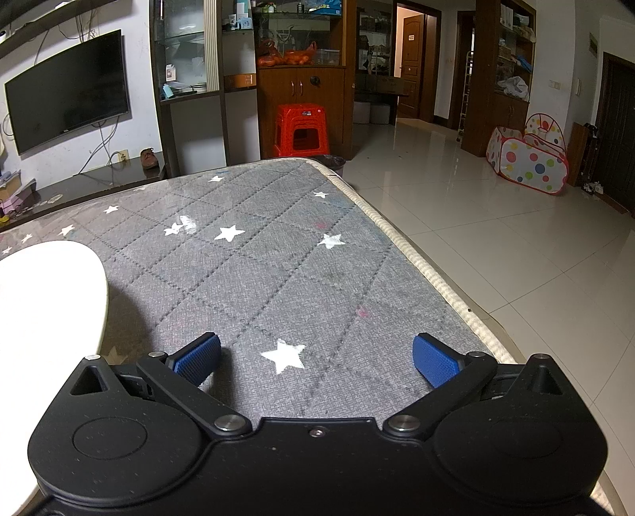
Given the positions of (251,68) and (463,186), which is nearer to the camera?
(251,68)

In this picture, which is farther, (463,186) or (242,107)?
(463,186)

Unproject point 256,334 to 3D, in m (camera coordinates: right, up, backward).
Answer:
(-0.033, -0.038, -0.155)

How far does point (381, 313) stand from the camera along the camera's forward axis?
16.8cm

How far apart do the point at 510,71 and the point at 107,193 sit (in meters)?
3.964

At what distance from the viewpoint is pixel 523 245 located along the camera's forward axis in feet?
4.616

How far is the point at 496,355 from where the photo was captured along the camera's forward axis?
0.453ft

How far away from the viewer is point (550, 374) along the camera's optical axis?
66mm

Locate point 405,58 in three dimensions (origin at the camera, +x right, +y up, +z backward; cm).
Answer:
(147.3, 345.4, -395.5)

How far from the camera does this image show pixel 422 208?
168.4 centimetres

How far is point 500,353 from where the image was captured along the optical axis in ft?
0.451

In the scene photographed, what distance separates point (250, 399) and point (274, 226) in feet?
0.495

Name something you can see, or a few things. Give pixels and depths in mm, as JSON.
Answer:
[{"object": "spotted play tent", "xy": [531, 154], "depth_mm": 1932}, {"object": "star-printed table cover", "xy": [278, 245], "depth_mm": 221}]

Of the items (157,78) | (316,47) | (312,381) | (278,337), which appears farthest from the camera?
(316,47)

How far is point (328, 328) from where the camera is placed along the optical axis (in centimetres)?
15.9

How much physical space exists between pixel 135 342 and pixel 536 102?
3939mm

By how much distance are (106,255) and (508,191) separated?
8.405 feet

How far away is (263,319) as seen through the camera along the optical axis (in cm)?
16.3
